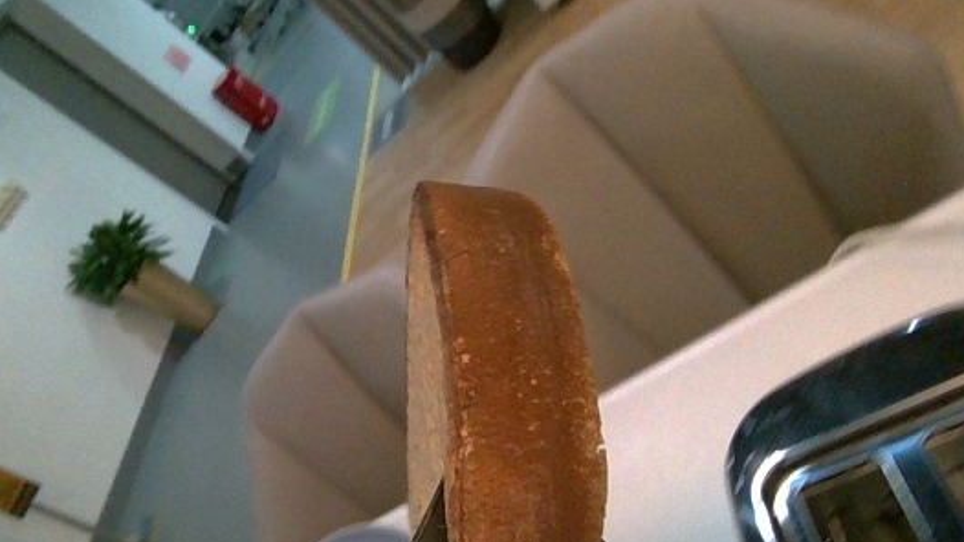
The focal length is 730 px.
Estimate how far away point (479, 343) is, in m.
0.083
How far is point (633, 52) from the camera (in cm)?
73.4
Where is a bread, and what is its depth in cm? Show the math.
Location: (504, 418)
Opposite edges: (445, 475), (603, 457)
Size in the image = √((603 - 445)² + (475 - 457)²) = 159 px
True size ≈ 1.8 cm
Depth = focal length · true size / size in the image = 730 · 1.8 / 159 = 8.3 cm
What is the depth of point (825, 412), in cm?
32.0
